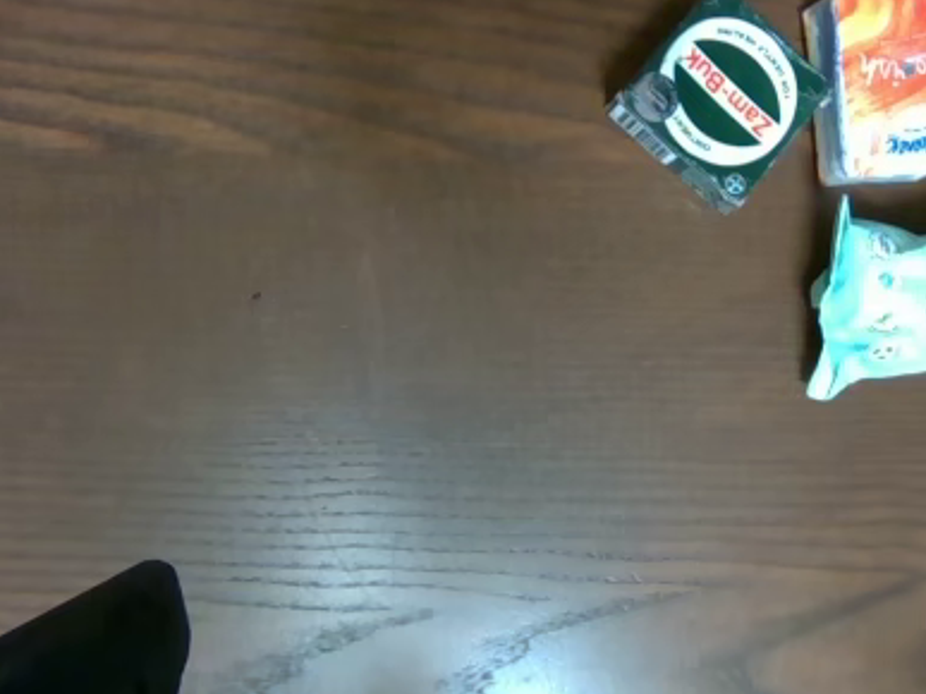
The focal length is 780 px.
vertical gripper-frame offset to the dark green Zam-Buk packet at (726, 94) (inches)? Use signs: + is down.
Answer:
-0.9
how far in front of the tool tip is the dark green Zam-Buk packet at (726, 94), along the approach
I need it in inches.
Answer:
9.3
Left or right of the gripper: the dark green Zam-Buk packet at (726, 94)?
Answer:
right
